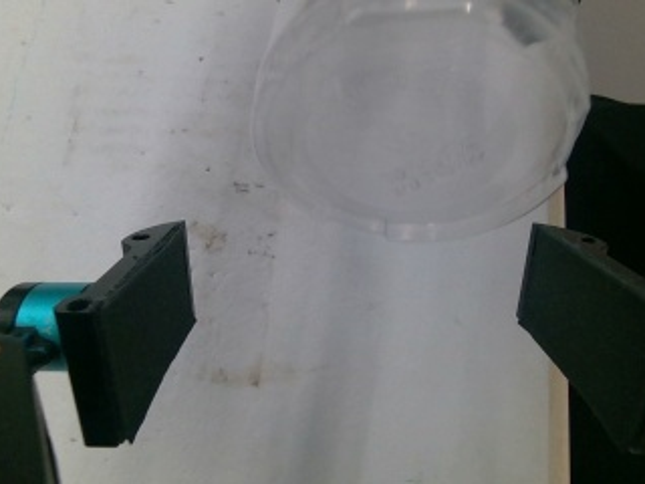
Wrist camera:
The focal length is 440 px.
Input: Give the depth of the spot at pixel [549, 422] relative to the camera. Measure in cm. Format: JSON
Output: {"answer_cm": 20.4}
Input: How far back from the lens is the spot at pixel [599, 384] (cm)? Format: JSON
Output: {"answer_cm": 8.2}
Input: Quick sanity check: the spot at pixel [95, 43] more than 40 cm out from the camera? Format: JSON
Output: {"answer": false}
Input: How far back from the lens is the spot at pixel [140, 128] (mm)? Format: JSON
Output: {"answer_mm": 239}
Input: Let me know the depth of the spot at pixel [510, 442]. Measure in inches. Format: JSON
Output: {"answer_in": 8.0}
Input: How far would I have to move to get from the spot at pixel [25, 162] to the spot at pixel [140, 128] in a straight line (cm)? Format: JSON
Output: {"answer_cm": 6.4}
